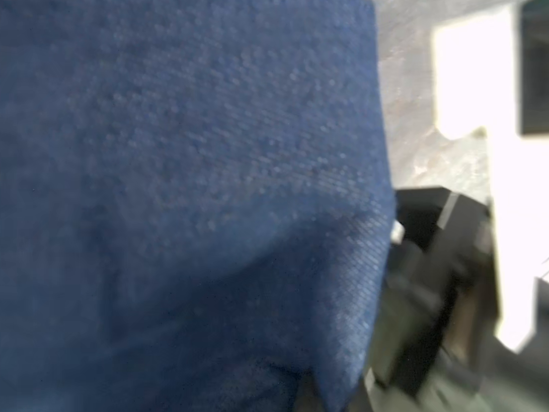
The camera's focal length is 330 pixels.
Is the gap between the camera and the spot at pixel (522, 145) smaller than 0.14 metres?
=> yes
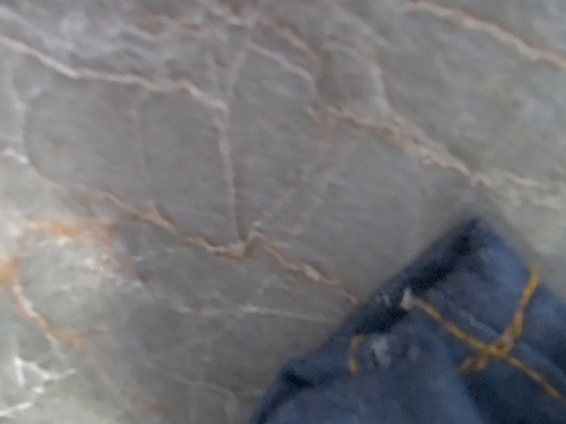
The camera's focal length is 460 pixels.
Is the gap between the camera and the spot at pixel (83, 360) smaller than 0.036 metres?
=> no
